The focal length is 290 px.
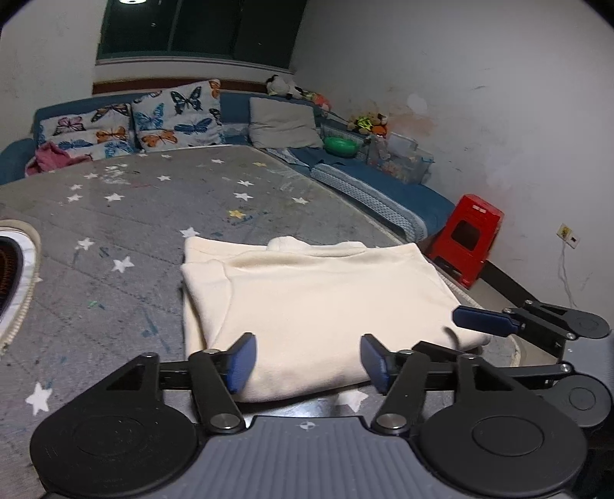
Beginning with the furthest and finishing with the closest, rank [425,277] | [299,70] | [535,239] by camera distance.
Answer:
[299,70] → [535,239] → [425,277]

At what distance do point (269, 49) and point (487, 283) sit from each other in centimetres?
296.9

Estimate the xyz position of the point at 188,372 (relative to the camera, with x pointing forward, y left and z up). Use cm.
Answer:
(8.9, 4.2, -3.6)

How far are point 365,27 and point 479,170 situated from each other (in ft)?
5.263

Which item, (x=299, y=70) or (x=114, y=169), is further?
(x=299, y=70)

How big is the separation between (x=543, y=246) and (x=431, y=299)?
1.778m

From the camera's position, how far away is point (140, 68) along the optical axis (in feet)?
4.911

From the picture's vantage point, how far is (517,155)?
4.412 ft

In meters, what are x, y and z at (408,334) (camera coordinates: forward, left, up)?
(0.209, -0.078, -0.051)

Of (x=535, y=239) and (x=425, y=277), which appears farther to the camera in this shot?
(x=535, y=239)

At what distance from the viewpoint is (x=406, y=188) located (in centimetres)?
169.9

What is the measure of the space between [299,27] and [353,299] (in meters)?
3.357

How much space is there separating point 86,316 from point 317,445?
21.5 centimetres

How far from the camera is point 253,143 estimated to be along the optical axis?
1.856 m

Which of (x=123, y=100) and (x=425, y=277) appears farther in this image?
(x=123, y=100)

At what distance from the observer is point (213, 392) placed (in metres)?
0.072

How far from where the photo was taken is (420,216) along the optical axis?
138.9 cm

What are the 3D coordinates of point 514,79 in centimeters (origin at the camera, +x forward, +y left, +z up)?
(115.8, -133.0, 123.3)

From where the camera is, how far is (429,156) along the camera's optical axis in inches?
70.15

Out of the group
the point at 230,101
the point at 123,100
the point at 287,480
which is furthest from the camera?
the point at 230,101

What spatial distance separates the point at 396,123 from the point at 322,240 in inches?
81.21

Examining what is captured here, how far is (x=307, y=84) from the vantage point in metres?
2.467

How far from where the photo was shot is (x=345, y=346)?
7.41 inches
